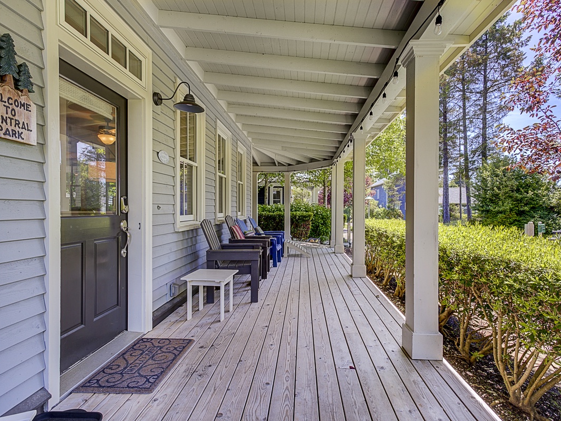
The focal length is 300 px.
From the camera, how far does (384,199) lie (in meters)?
30.5

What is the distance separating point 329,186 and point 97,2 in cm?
1361

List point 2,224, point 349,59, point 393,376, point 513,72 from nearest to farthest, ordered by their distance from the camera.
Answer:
1. point 2,224
2. point 393,376
3. point 349,59
4. point 513,72

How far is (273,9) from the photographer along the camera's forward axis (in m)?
2.54

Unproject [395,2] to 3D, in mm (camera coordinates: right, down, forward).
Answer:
(903, -1633, 2294)

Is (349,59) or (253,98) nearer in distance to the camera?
(349,59)

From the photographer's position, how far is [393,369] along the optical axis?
6.81 feet

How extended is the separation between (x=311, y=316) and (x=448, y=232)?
182cm

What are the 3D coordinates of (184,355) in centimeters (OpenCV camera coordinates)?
(-73, 111, 230)

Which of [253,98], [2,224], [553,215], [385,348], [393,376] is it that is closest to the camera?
[2,224]

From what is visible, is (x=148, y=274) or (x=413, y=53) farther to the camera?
(x=148, y=274)

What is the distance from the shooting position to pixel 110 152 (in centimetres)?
244

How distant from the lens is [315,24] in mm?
2685

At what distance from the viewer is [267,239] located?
5.22 metres

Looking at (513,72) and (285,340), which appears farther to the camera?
(513,72)

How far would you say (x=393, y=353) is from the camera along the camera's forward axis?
90.7 inches

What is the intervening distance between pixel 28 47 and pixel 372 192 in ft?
80.3

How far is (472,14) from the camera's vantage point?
2012mm

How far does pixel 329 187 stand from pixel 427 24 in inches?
519

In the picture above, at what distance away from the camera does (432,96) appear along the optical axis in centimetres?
223

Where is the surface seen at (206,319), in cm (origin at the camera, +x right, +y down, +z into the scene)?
(-75, 111, 305)

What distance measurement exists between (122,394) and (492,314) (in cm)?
252

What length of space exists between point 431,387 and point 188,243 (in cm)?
284
